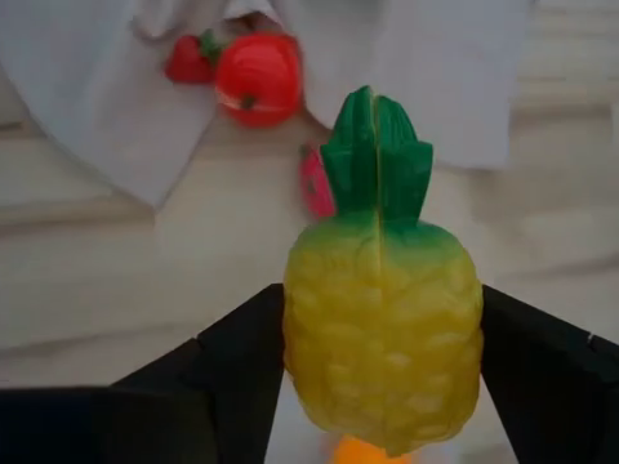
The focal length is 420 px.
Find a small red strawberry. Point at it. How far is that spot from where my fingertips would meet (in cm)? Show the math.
Where the fingertips would meet: at (380, 308), depth ≈ 11.0 cm
Small red strawberry: at (197, 50), depth ≈ 27.5 cm
Ahead = object depth − fingertip depth = 27.5 − 11.0 = 16.5 cm
Right of the fingertips ≈ -10.6 cm
Down from the fingertips ≈ -14.1 cm
Total distance = √(ahead² + right² + down²) = √(16.5² + (-10.6)² + (-14.1)²) = 24.2 cm
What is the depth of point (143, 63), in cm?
27.2
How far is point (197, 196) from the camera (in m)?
0.29
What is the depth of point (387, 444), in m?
0.09
